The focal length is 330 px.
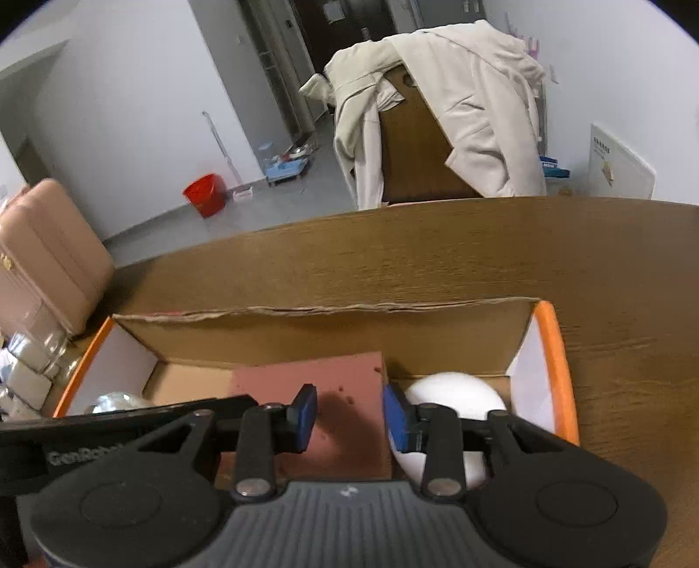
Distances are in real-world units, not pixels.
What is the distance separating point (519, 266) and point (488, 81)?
601mm

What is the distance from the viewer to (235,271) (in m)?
0.352

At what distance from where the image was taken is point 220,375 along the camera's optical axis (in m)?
0.248

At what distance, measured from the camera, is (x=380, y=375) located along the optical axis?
0.171m

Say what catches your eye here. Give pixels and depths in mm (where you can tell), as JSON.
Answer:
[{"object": "brown wooden table", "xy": [437, 257], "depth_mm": 273}, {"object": "pink suitcase", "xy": [43, 262]}, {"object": "pale coat", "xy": [459, 100], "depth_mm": 606}, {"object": "white foam ball", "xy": [451, 393], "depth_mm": 153}]

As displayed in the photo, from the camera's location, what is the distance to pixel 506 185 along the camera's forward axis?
0.677 meters

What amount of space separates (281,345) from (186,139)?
2.803 metres

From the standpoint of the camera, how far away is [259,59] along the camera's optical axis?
2297 mm

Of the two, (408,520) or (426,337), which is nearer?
(408,520)

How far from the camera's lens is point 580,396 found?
15.9 cm

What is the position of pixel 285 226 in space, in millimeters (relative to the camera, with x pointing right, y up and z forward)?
(-80, 109, 382)

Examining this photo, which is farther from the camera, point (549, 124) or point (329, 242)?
point (549, 124)

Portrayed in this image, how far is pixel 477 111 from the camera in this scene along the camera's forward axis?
0.602 m

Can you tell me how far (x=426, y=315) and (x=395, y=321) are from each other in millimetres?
17

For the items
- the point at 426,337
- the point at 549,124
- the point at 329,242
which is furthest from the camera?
the point at 549,124

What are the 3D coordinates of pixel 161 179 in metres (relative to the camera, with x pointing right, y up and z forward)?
(-1.761, 1.272, 2.466)

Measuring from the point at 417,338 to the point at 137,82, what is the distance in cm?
304.6

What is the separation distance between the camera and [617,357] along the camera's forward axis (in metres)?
0.163
